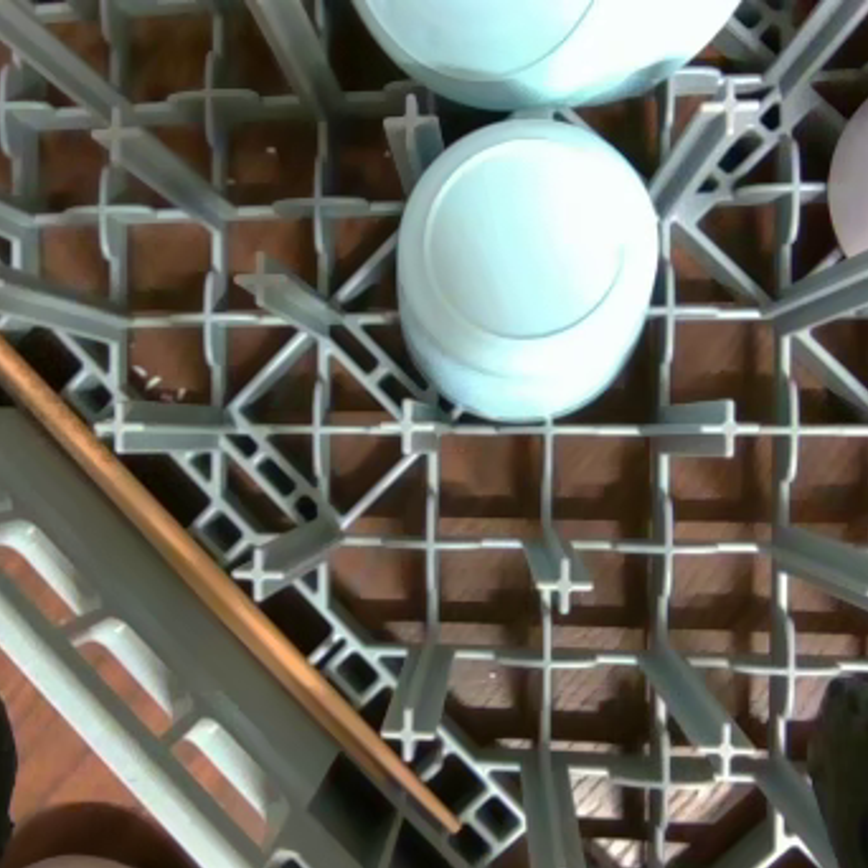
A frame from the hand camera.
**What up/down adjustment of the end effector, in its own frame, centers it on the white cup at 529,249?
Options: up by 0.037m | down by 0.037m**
up by 0.037m

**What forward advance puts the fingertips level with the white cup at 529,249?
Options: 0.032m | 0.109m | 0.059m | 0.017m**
0.109m

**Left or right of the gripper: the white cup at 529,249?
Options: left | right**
right

